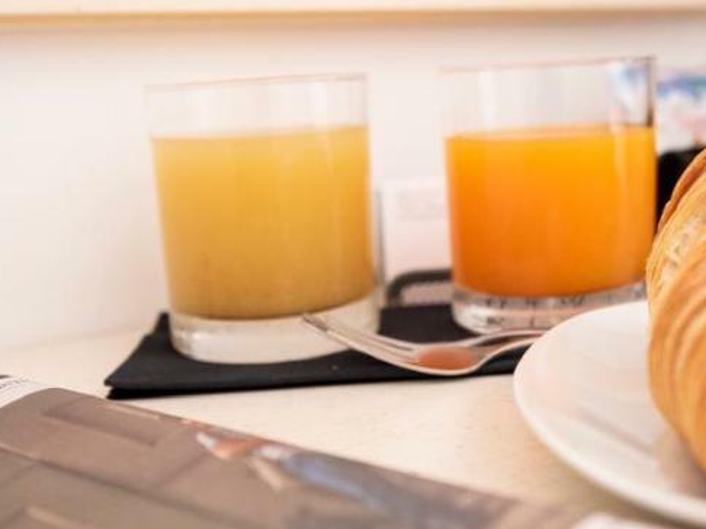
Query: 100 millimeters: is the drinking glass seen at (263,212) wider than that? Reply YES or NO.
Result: NO
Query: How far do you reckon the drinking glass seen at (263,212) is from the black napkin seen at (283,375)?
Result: 6.6 centimeters
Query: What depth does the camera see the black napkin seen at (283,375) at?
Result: 44.8 centimeters
